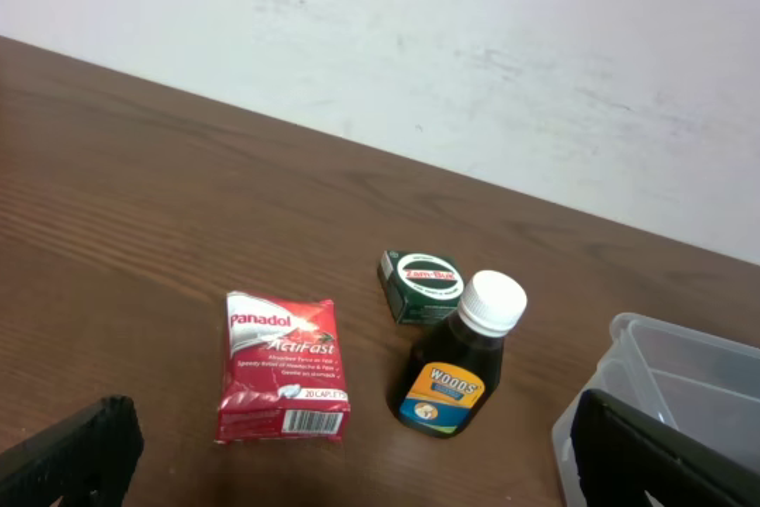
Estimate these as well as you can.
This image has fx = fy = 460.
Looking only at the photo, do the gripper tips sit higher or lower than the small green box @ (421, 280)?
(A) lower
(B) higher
(A)
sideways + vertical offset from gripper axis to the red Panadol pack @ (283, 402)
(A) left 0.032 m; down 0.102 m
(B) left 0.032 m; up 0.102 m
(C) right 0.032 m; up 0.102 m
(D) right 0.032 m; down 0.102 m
(A)
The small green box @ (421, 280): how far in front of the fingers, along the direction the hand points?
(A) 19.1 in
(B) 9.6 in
(B)
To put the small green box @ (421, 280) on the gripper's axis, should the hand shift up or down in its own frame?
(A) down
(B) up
(A)
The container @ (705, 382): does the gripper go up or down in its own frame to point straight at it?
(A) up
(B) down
(B)
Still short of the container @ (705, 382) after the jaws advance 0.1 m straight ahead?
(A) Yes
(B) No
(A)
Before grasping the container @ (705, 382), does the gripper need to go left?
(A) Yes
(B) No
(B)
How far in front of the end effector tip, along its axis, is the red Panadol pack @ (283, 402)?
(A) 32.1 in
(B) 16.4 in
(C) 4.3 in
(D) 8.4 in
(C)
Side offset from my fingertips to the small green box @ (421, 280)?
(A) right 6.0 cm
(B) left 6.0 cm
(A)
